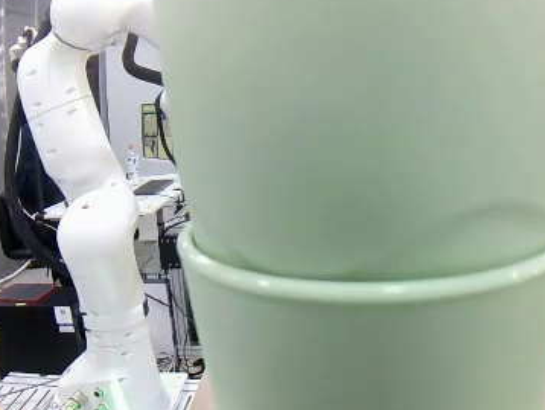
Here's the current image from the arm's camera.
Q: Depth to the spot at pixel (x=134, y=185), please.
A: 303 cm or so.
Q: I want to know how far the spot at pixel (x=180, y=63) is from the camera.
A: About 7 cm from the camera.
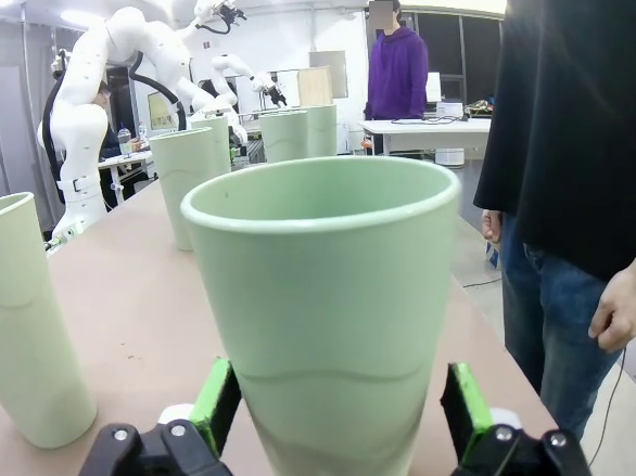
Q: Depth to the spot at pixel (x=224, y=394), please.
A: 11 cm or so.
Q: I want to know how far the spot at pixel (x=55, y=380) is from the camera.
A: About 19 cm from the camera.
